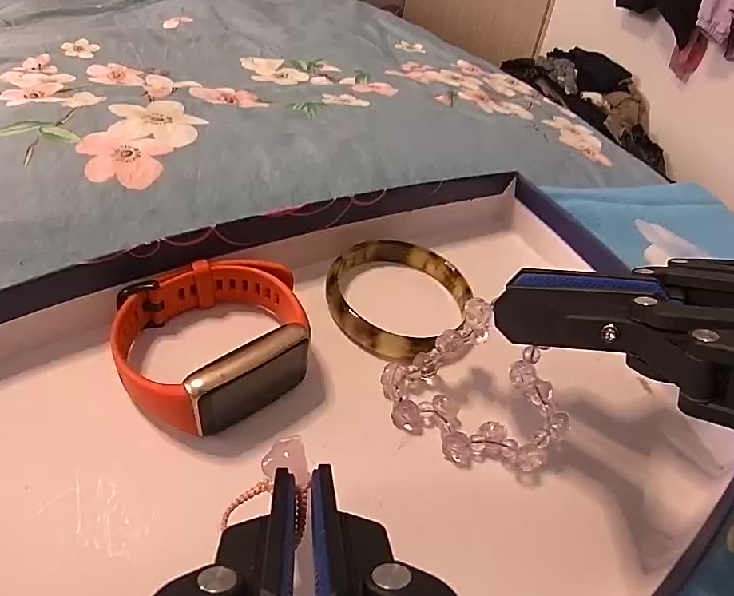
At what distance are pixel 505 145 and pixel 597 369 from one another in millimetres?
432

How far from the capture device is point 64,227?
294 mm

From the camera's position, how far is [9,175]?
11.65 inches

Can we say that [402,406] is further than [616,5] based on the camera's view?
No

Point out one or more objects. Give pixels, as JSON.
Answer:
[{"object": "amber bangle", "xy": [394, 299]}, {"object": "thin pink charm cord", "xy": [270, 480]}, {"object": "clear bead bracelet", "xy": [467, 401]}, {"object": "orange watch", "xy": [214, 353]}]

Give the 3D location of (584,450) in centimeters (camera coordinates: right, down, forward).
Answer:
(8.5, 5.5, 17.0)

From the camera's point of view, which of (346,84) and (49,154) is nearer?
(49,154)

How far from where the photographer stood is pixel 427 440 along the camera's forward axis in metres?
0.159

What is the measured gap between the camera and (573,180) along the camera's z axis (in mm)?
553

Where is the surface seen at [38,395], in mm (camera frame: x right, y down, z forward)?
(-110, 31, 137)

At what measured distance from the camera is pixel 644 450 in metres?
0.177

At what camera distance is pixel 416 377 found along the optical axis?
0.577 feet

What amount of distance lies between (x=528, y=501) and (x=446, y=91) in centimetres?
67.0

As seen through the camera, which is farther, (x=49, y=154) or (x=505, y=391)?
(x=49, y=154)

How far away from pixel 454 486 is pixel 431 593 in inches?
3.18

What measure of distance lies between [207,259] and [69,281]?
0.169 ft

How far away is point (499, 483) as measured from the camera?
153mm

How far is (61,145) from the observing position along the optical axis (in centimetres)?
33.1
